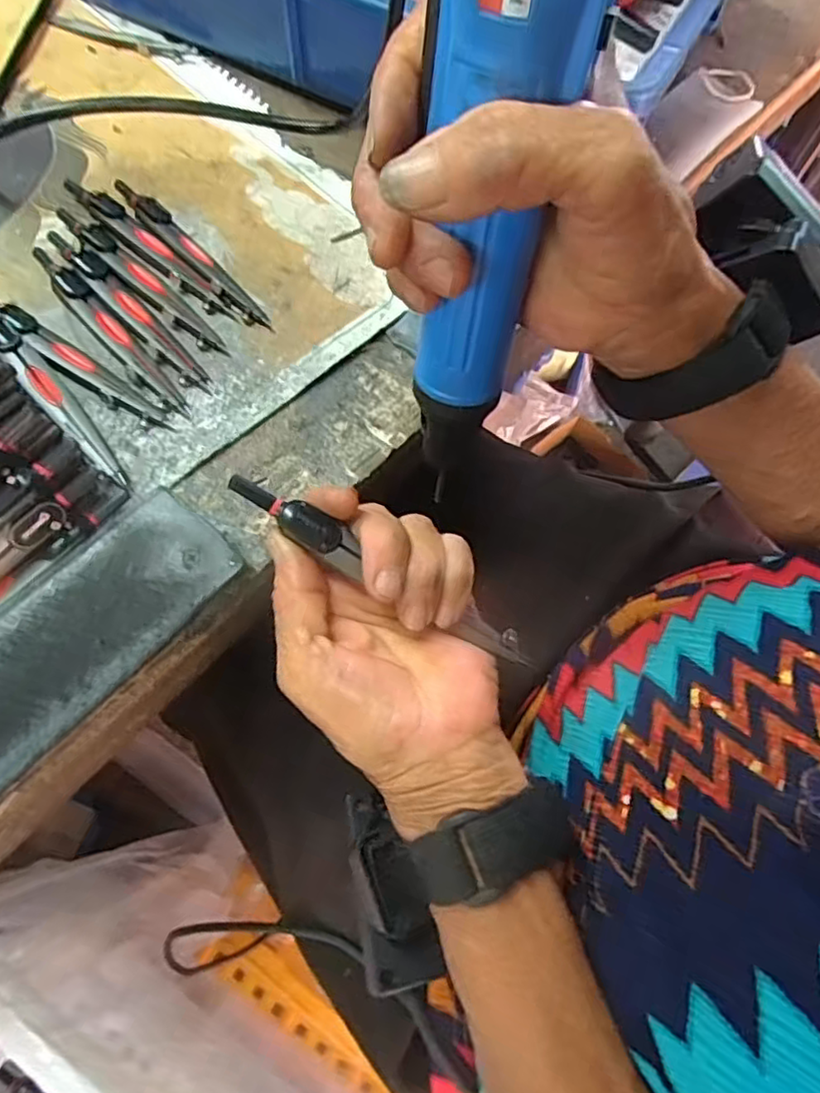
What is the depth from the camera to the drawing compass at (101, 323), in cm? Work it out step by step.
Edge pixels: (34, 249), (190, 417)
Physical size parallel to the image plane: about 11.7 cm
Size in the image = sqrt((190 - 34)^2 + (417 - 249)^2) = 229 px
Focal length: about 630 px
Distance = focal length * physical size / size in the image = 630 * 11.7 / 229 = 32.2 cm
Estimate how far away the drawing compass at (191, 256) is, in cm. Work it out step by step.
Edge pixels: (118, 180), (270, 330)
Physical size parallel to the image plane: about 11.8 cm
Size in the image = sqrt((270 - 118)^2 + (330 - 180)^2) = 214 px
Distance = focal length * physical size / size in the image = 630 * 11.8 / 214 = 34.7 cm
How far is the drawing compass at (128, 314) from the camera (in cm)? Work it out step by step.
Edge pixels: (62, 253), (211, 383)
Physical size parallel to the image plane: about 10.3 cm
Size in the image = sqrt((211 - 62)^2 + (383 - 253)^2) = 198 px
Distance = focal length * physical size / size in the image = 630 * 10.3 / 198 = 32.8 cm
